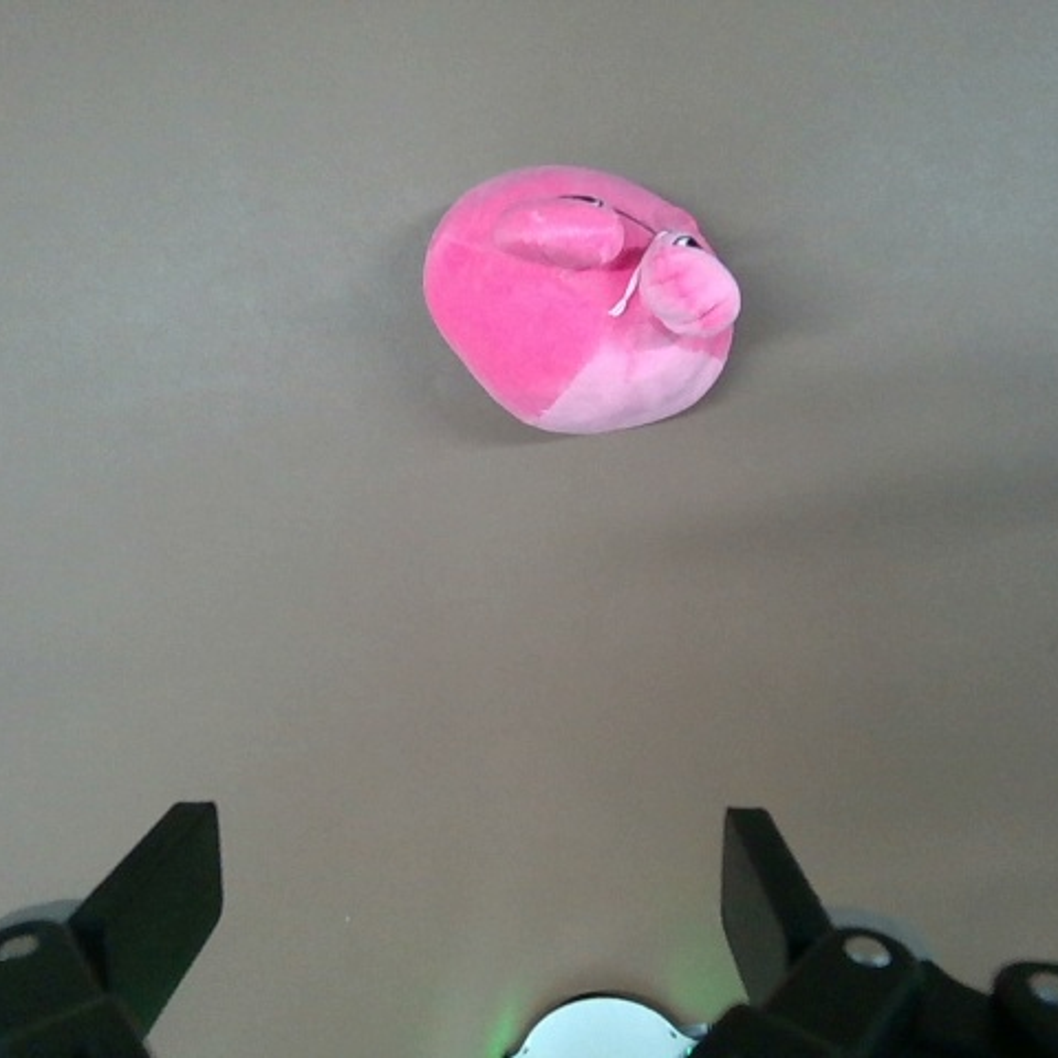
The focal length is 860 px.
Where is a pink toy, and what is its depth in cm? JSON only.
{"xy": [580, 292], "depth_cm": 43.2}
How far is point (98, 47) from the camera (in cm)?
55.6
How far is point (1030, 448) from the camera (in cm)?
59.4
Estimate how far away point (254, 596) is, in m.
0.639
